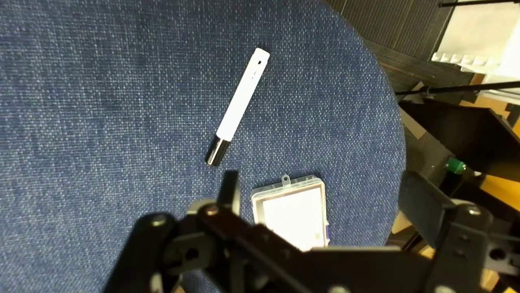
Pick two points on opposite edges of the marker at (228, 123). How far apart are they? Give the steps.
Actual size ≈ 14.2 cm
Edges: (210, 165), (263, 50)
Apparent size = √((263 − 210)² + (165 − 50)²) = 127 px
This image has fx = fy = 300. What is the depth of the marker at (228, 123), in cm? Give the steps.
Depth = focal length × actual size / apparent size = 300 × 14.2 / 127 = 33.5 cm
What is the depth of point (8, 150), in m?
0.298
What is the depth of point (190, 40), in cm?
30.4
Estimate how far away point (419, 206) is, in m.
0.139
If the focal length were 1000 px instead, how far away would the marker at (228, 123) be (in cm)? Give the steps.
Depth = focal length × actual size / apparent size = 1000 × 14.2 / 127 = 111.8 cm
